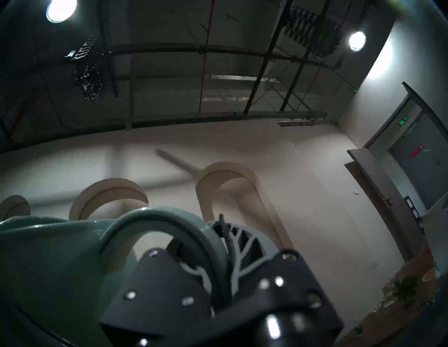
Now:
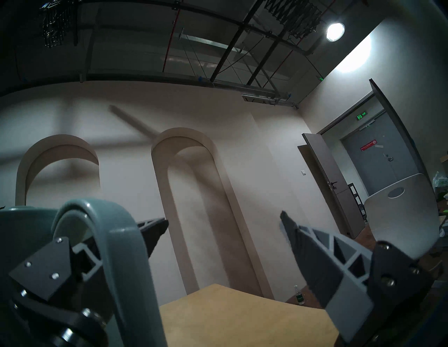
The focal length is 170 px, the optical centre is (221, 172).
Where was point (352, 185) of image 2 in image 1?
[408, 198]
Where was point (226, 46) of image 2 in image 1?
[255, 78]
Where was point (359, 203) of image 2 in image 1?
[417, 216]
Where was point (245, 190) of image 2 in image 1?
[294, 219]
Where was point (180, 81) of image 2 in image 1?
[216, 119]
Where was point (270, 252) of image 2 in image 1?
[327, 285]
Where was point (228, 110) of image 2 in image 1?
[265, 139]
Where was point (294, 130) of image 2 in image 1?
[338, 148]
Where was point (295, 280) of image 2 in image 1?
[355, 312]
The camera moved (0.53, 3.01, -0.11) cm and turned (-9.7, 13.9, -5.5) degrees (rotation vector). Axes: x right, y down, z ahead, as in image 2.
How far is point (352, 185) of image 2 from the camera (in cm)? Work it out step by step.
Same point in image 1: (408, 198)
Lens distortion: too large to triangulate
Depth ≈ 340.6 cm
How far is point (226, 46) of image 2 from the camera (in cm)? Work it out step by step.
Same point in image 1: (255, 78)
Lens distortion: too large to triangulate
Depth ≈ 369.1 cm
